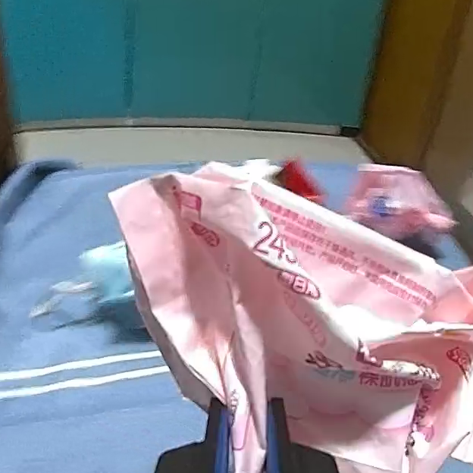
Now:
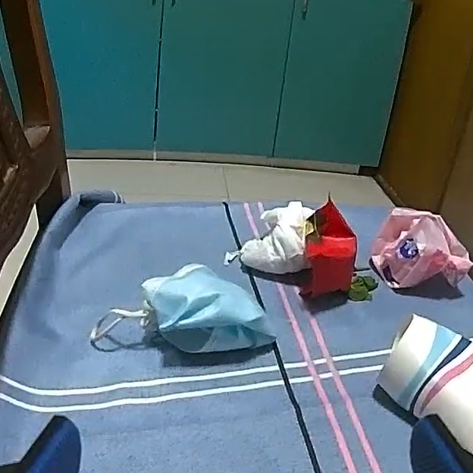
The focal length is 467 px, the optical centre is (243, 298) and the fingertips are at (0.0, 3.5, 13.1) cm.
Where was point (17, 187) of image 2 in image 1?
out of view
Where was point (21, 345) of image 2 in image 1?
out of view
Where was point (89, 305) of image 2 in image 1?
[37, 279]
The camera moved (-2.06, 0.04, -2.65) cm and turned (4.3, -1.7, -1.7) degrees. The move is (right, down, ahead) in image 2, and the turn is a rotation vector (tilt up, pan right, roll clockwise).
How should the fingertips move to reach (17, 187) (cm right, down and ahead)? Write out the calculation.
Match in image 1: out of view, so can't triangulate
Depth by eye ≈ 28.9 cm
Right of the camera ≈ -15.6 cm
Down from the camera ≈ -7.7 cm
From the fingertips = (right, down, depth) - fingertips = (-15.6, -7.7, 28.9) - (0.0, 3.5, 13.1) = (-15.6, -11.2, 15.8) cm
Would the fingertips close on that exact spot? no
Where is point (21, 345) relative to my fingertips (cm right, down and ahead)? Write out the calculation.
Match in image 1: out of view, so can't triangulate
Depth by eye ≈ 28.2 cm
Right of the camera ≈ -14.6 cm
Down from the camera ≈ 3.1 cm
From the fingertips = (right, down, depth) - fingertips = (-14.6, 3.1, 28.2) - (0.0, 3.5, 13.1) = (-14.6, -0.4, 15.1) cm
Would the fingertips close on that exact spot? no
